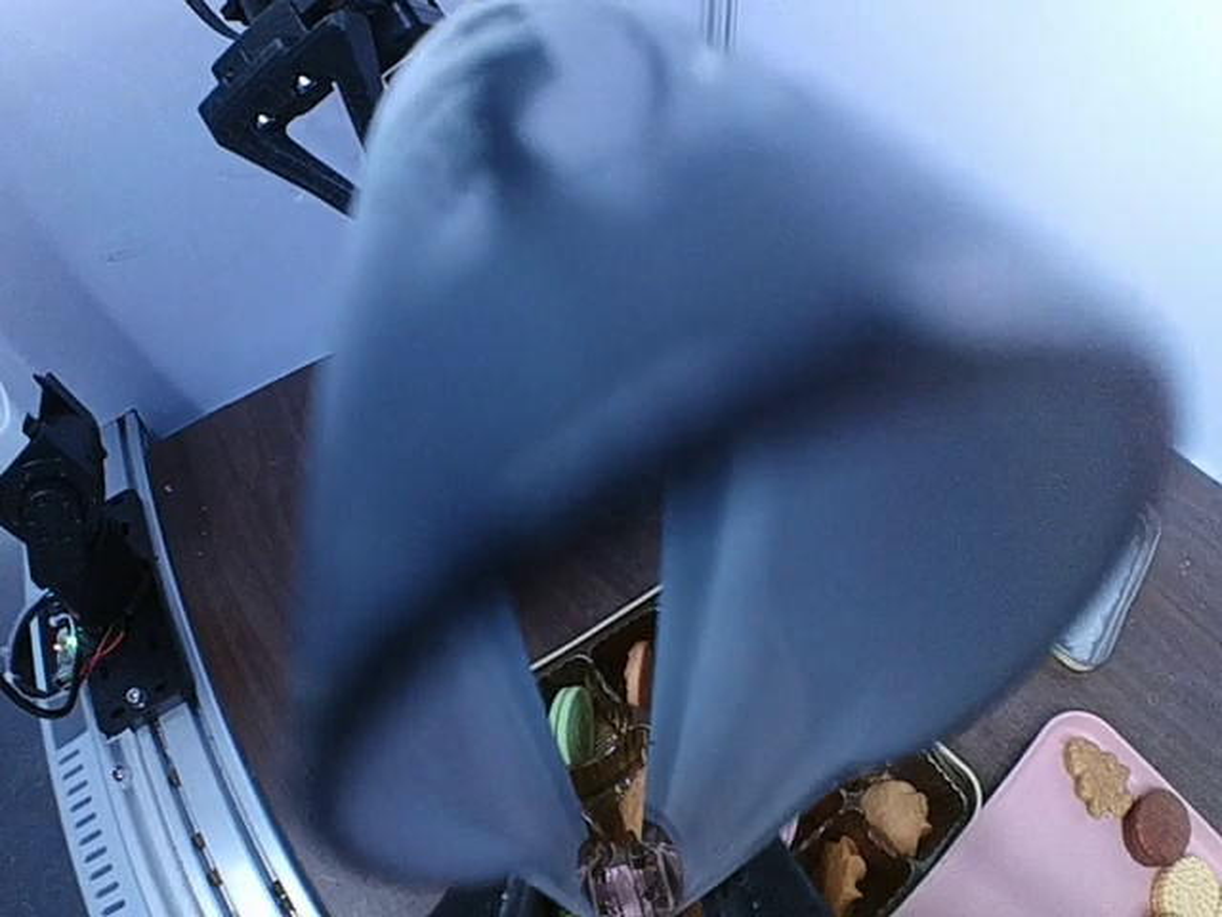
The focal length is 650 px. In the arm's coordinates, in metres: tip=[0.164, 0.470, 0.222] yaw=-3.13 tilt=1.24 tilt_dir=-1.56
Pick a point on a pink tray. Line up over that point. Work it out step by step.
Pink tray: pixel (1033, 858)
Spot straight below the gripper: below the picture
Offset right in the picture ≈ 0.205 m
Offset up in the picture ≈ 0.004 m
Picture right, in the arm's axes = (cos(yaw), sin(yaw)) = (cos(-3.13), sin(-3.13)) = (-1.000, -0.012)
Picture up, in the arm's axes = (-sin(yaw), cos(yaw)) = (0.012, -1.000)
Move = offset right · picture right + offset up · picture up = 0.205 · (-1.000, -0.012) + 0.004 · (0.012, -1.000) = (-0.205, -0.006) m
Goal = tip + move = (0.164, 0.470) + (-0.205, -0.006) = (-0.041, 0.464) m
Length of the move = √((-0.205)² + (-0.006)²) = 0.205 m
Lined up to begin with (within 0.02 m)? 0.205 ≥ 0.02, so no
